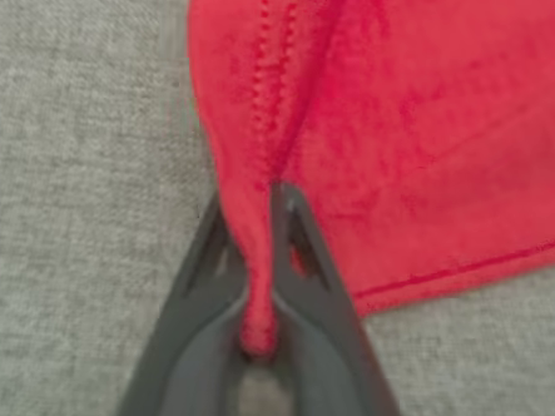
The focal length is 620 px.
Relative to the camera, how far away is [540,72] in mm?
111

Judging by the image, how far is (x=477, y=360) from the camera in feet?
0.289

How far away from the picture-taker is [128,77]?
0.104 metres

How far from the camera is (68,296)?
3.40 inches

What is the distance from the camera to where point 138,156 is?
97mm

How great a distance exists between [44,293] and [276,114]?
4.5 centimetres

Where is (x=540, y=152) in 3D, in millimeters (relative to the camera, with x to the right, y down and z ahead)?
(44, -10, 104)

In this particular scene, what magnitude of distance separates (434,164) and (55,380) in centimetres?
6.6

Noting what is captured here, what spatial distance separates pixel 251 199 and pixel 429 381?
3.5 cm

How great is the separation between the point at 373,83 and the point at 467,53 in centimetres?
1.9

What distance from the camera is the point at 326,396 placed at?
7.0 centimetres

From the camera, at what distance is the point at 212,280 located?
83mm

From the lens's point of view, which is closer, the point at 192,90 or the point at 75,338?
the point at 75,338

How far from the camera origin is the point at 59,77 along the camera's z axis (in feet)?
0.338

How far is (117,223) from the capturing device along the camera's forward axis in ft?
0.301

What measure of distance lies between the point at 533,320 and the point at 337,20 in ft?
0.202

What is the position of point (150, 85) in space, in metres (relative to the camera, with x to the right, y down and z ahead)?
(-0.022, -0.022, 0.104)

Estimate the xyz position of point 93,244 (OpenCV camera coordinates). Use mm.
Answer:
(-27, 5, 90)

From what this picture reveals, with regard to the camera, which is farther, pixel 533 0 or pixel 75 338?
pixel 533 0

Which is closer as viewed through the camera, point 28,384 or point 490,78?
point 28,384

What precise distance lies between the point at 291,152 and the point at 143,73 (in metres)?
0.030
